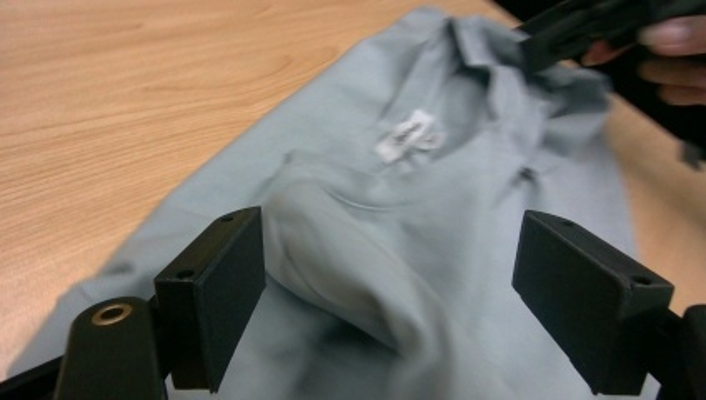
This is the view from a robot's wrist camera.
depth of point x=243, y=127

Roughly 20.6 cm

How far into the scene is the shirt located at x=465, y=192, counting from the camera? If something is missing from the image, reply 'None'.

Roughly 20.3 cm

